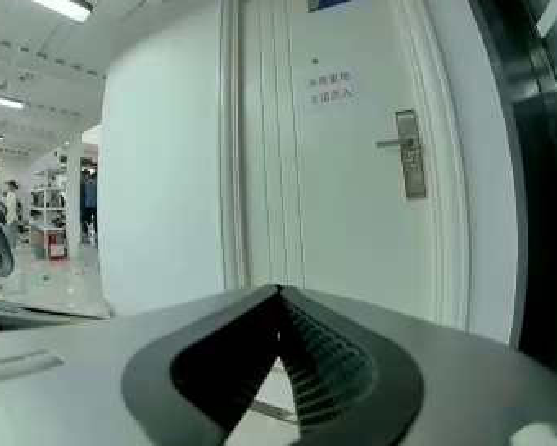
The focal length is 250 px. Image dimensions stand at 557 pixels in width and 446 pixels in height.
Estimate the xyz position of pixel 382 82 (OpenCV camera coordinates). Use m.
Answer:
(0.422, -0.548, 0.834)

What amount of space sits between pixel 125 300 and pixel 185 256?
3.126 ft

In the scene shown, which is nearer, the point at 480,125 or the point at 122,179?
the point at 480,125

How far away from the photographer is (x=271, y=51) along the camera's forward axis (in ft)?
3.422

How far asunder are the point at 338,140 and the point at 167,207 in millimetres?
1081

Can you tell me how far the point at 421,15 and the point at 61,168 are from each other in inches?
230.02

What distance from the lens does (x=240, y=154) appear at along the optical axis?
46.87 inches

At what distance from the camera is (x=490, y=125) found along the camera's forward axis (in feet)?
2.142

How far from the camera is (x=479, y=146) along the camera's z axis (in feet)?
2.255

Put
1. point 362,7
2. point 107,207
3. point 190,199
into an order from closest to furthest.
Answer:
point 362,7 → point 190,199 → point 107,207

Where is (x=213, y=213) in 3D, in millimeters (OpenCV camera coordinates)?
(-335, -41, 1278)

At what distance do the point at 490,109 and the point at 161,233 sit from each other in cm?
179.6

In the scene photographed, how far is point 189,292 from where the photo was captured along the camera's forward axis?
4.763ft

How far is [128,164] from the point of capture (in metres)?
1.658

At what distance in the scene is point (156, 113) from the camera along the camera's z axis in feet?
4.748

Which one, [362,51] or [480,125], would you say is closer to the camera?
[480,125]

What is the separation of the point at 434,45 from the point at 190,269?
1.614 metres

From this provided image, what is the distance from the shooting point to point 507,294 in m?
0.708

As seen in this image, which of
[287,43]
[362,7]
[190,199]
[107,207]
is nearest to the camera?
[362,7]

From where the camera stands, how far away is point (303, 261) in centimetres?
112.0

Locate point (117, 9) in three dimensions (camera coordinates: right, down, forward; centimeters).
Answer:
(-155.6, -186.5, 151.5)

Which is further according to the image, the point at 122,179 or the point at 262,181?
the point at 122,179

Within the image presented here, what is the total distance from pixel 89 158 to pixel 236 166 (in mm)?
4471
